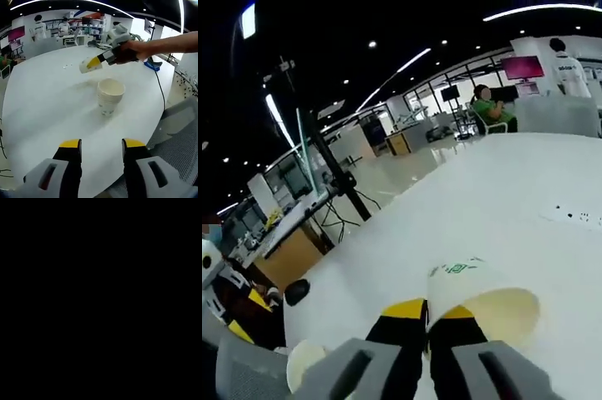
Point column 570, row 222 sits twenty centimetres from the camera.
The camera sees point column 318, row 205 at a depth of forty-two centimetres.
Between point column 427, row 266 and point column 343, row 310, the distance is nineteen centimetres.
The z-distance from the camera to point column 427, row 266 is twenty-nine centimetres.
The depth of point column 357, row 153 minus the depth of point column 508, row 165 comes out to five hundred thirty centimetres.
Seen from the camera, point column 433, row 175 lies at a depth of sixty-five centimetres.
Measured from the camera, point column 343, row 310 is twenty-eight centimetres away.
